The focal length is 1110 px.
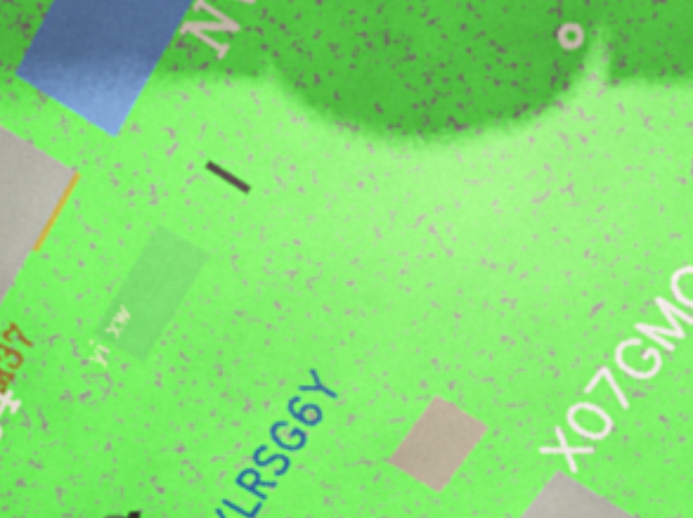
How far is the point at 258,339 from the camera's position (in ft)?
1.099

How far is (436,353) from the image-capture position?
33.1 cm

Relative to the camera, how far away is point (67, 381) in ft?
1.130

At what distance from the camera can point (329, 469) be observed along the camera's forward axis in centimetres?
34.5

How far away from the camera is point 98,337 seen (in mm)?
339
